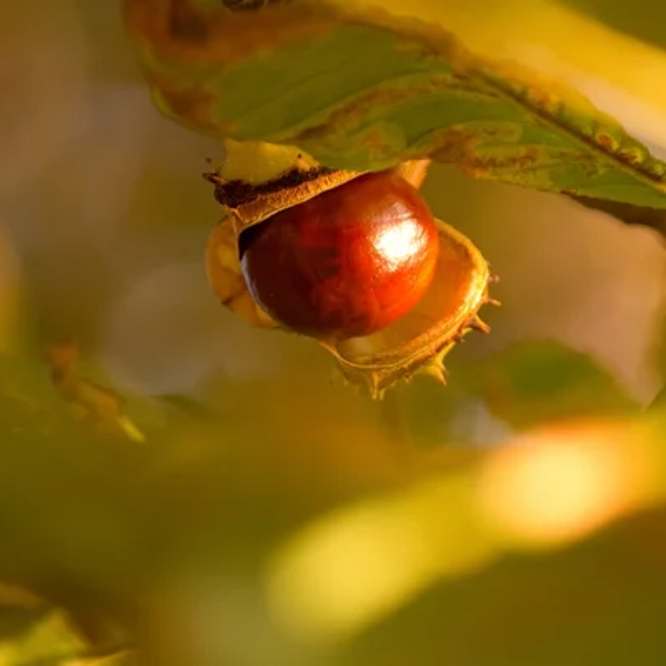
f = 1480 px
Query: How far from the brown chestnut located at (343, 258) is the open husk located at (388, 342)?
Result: 41 millimetres
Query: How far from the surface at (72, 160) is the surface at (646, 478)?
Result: 119 millimetres
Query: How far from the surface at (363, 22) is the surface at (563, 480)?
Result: 111 millimetres
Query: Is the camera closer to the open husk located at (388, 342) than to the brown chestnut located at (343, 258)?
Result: no
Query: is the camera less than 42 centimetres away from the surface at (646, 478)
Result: yes
